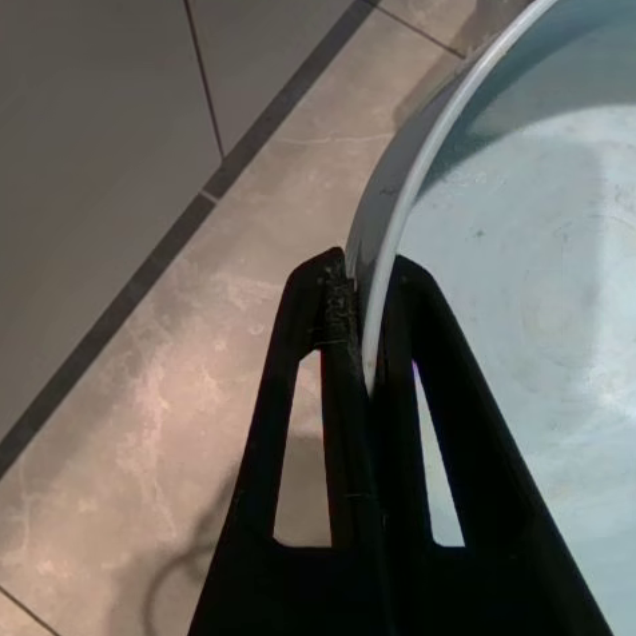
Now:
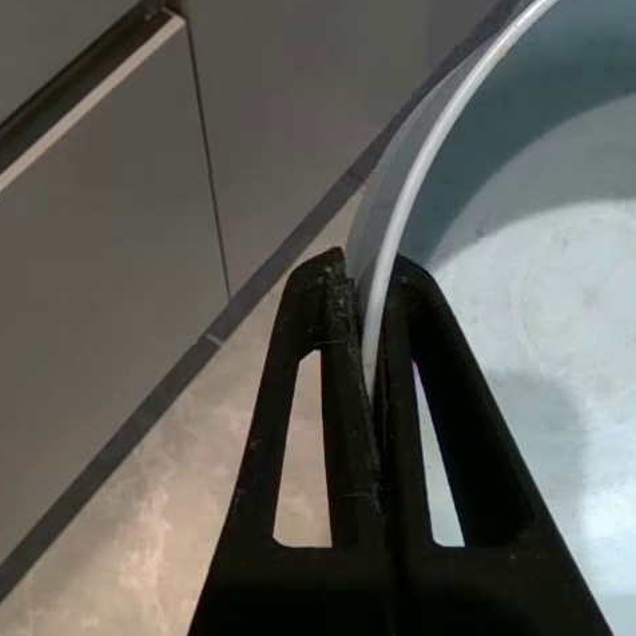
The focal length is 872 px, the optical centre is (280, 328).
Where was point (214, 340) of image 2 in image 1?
[209, 197]
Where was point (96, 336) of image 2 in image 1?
[68, 221]
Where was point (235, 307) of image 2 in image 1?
[232, 163]
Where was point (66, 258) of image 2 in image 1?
[18, 144]
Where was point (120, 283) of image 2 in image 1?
[92, 161]
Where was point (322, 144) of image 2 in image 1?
out of view
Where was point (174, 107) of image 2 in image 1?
out of view
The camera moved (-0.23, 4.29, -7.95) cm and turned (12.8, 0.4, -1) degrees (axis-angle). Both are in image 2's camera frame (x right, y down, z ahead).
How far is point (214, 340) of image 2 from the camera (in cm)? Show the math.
Same point in image 1: (209, 197)
Lens distortion: small
With the camera's turn undone = (209, 197) rotated by (-12.8, -0.4, 1) degrees = (204, 392)
Disparity in y = 392 − 340 = 52 px
Pixels from centre = 392 − 328 = 64 px
Depth = (focal length × move down − pixels from centre × move ahead) ÷ disparity = (872 × 4.29 − 64 × (-7.95)) ÷ 52 = (3740.88 − (-508.8)) ÷ 52 = 4249.68 ÷ 52 = 81.7 cm
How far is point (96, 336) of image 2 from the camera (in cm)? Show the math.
Same point in image 1: (68, 221)
Lens distortion: small
With the camera's turn undone = (68, 221) rotated by (-12.8, -0.4, 1) degrees = (62, 413)
Disparity in y = 413 − 336 = 77 px
Pixels from centre = 413 − 328 = 85 px
Depth = (focal length × move down − pixels from centre × move ahead) ÷ disparity = (872 × 4.29 − 85 × (-7.95)) ÷ 77 = (3740.88 − (-675.75)) ÷ 77 = 4416.63 ÷ 77 = 57.4 cm
